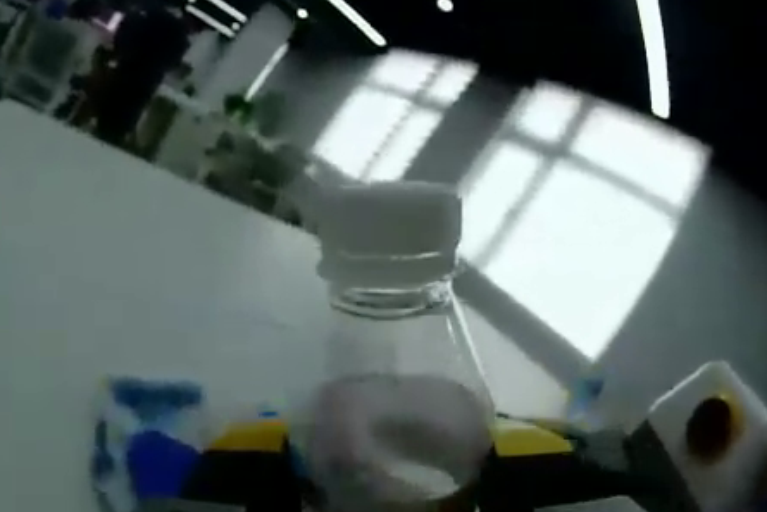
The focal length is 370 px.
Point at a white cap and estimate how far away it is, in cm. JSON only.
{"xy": [388, 235], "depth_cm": 6.6}
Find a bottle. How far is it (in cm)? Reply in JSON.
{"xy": [392, 442], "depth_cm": 7.5}
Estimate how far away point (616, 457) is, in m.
0.131
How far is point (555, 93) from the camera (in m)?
2.724
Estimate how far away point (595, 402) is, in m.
1.444
